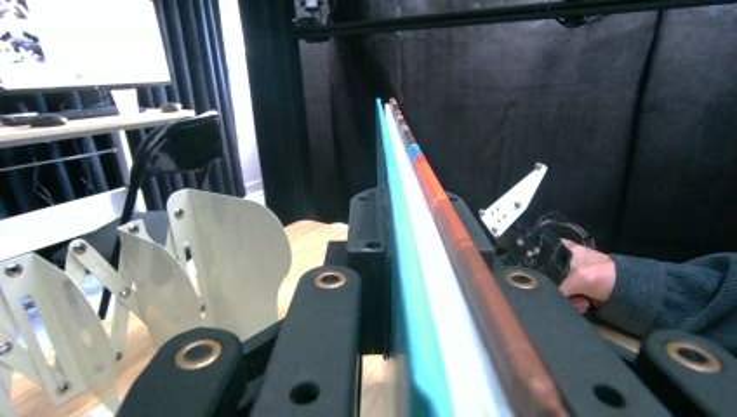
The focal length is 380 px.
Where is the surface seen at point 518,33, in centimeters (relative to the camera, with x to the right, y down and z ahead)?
(44.4, -52.0, 111.2)

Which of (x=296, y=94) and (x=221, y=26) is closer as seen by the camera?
(x=296, y=94)

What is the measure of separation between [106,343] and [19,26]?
171.0 centimetres

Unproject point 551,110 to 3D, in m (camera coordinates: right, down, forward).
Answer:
(0.543, -0.294, 1.116)

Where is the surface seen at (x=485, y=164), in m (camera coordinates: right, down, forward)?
(0.396, -0.153, 1.279)

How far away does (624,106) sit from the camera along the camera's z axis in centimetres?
100.4

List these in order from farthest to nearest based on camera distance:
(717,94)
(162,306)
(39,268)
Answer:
(717,94) > (162,306) > (39,268)

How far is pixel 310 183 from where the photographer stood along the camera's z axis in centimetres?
165.2

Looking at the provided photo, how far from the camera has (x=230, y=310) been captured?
405mm

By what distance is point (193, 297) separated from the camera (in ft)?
0.991

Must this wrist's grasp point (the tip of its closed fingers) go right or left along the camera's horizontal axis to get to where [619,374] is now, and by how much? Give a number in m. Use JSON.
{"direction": "right", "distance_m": 0.023}

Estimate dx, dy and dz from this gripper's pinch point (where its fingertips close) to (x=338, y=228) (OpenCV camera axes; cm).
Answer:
(-6.6, 2.8, 58.5)

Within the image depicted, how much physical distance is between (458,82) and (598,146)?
0.473 metres

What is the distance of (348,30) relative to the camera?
1.346m

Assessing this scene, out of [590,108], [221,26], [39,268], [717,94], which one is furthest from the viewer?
[221,26]

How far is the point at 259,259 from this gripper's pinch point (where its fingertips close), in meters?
0.265

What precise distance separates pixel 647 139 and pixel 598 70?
22.6 cm

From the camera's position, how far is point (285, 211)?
163.7cm

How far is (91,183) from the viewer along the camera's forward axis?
183.5 centimetres

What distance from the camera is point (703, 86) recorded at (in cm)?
89.8

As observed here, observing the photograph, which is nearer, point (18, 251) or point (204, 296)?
point (204, 296)

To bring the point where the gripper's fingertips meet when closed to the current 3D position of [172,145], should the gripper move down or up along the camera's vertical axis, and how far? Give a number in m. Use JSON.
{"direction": "up", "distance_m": 0.175}

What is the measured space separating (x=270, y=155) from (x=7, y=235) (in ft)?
3.321

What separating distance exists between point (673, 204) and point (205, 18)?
236.1cm

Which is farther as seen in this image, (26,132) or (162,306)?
(26,132)

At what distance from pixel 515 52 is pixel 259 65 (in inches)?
35.93

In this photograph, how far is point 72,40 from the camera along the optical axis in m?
1.470
